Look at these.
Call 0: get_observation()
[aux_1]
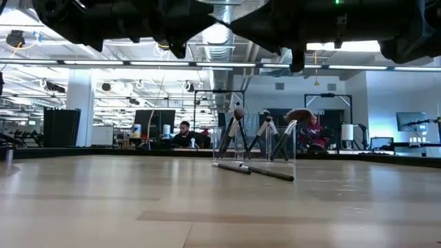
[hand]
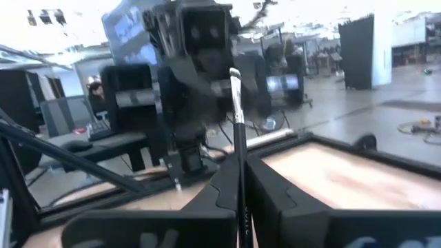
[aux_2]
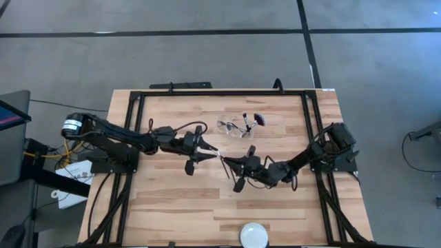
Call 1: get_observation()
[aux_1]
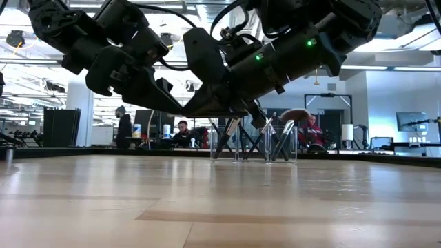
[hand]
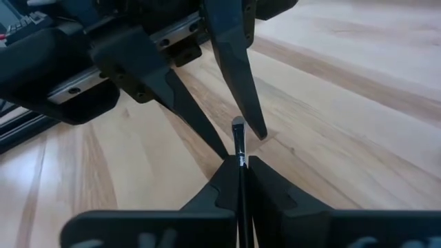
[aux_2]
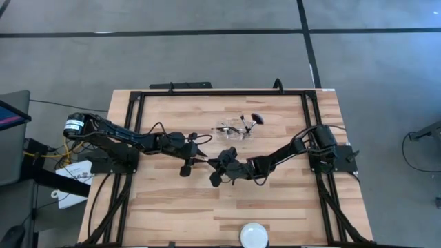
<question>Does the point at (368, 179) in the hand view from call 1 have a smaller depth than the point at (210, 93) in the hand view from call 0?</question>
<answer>Yes.</answer>
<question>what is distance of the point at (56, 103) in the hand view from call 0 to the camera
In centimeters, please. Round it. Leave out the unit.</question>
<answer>257</answer>
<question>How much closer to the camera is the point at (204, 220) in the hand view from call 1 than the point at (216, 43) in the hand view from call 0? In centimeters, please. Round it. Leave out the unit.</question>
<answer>19</answer>
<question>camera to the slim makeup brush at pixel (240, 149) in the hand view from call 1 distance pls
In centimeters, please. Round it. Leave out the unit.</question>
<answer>11</answer>
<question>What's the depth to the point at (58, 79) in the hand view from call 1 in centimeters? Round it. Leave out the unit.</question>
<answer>12</answer>
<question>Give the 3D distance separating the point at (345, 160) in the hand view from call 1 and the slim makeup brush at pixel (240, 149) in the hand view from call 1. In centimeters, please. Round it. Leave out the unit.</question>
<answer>12</answer>
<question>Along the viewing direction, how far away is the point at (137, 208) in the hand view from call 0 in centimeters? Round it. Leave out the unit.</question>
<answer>48</answer>
